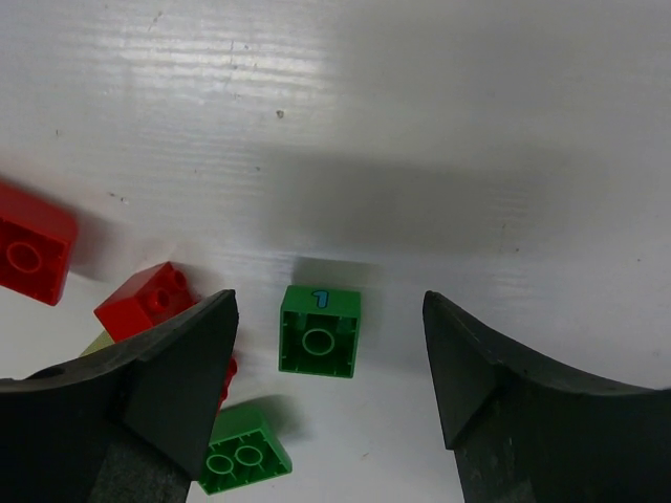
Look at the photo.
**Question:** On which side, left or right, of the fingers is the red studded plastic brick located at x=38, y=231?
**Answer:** Left

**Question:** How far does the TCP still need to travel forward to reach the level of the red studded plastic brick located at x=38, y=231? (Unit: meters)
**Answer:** 0.019 m

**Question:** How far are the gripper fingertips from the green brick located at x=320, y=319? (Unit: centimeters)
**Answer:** 2.1 cm

